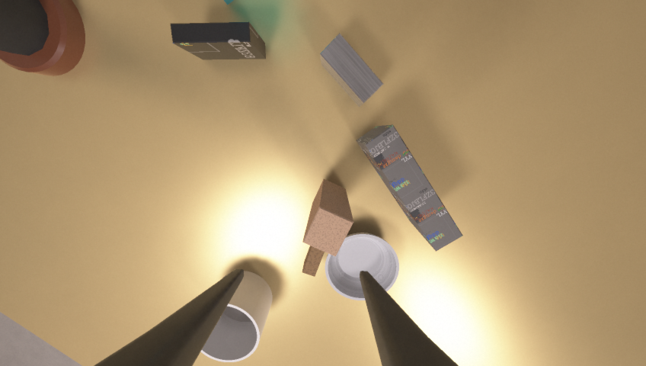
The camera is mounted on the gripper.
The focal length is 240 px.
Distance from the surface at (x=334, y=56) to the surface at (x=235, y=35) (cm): 8.1 centimeters
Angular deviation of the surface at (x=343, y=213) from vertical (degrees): 1 deg
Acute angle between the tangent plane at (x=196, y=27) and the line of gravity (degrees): 89 deg
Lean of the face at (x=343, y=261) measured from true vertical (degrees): 90 deg
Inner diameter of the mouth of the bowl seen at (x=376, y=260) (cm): 7.5 centimeters
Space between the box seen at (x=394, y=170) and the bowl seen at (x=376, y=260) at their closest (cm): 3.2 centimeters
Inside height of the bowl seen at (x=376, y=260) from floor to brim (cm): 2.0 centimeters
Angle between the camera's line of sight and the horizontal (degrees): 77 deg
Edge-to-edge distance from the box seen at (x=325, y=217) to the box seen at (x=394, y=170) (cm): 3.9 centimeters
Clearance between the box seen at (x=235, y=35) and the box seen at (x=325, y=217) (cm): 13.6 centimeters
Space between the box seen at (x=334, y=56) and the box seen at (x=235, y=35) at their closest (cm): 5.6 centimeters
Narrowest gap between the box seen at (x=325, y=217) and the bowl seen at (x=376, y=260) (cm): 2.4 centimeters
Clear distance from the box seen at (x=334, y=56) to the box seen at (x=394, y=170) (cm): 2.6 centimeters
